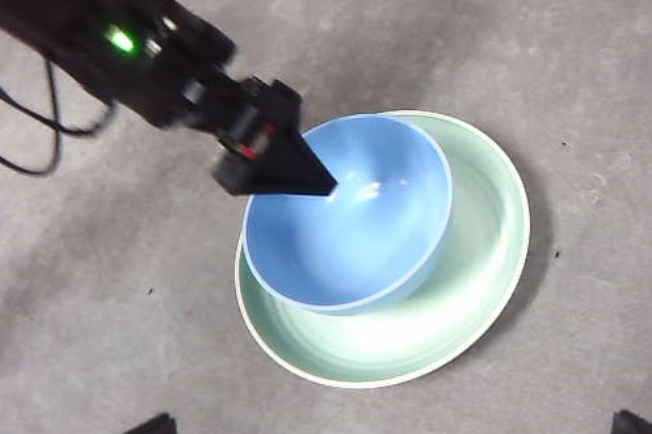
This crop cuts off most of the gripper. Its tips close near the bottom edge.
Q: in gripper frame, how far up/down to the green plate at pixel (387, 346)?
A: 0.096 metres down.
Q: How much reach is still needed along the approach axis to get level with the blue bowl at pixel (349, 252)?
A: 0.285 metres.
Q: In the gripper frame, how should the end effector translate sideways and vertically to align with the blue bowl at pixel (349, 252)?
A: 0.031 metres to the left, 0.051 metres down.
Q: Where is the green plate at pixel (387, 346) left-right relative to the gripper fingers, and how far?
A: 0.004 metres to the left.
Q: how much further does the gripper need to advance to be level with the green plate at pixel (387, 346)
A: 0.229 metres.
